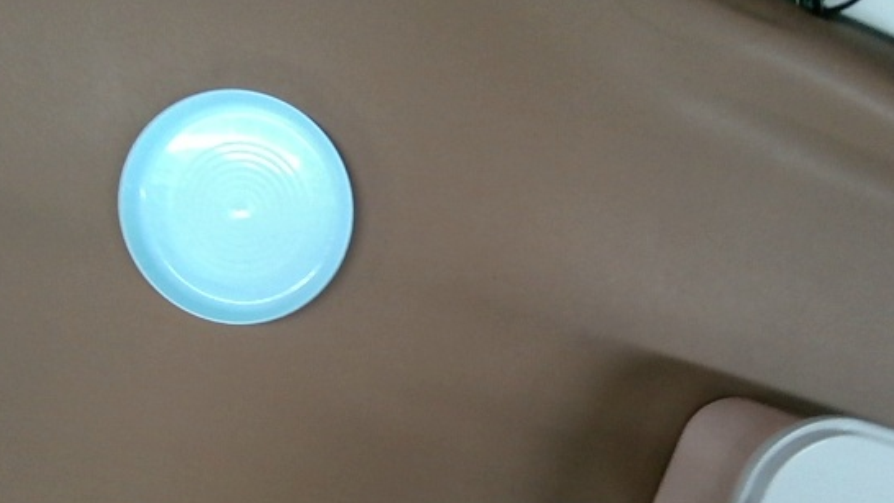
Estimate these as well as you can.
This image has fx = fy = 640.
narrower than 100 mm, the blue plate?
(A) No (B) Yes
A
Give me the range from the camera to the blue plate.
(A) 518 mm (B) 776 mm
A
